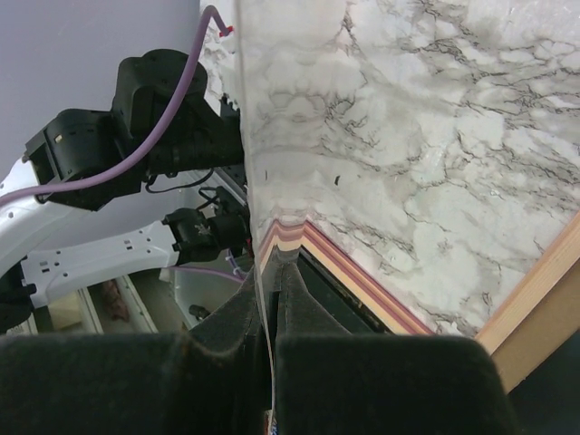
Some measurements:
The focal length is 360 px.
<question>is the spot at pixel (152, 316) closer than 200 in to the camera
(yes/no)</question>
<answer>Yes.</answer>
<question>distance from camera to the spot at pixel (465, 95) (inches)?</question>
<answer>12.2 in.</answer>
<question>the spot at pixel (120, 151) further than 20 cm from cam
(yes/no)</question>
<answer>Yes.</answer>
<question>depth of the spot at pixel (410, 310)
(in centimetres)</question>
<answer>41.1 cm.</answer>
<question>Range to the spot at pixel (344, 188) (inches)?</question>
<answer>17.6 in.</answer>
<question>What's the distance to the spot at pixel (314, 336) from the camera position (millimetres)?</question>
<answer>34 mm.</answer>
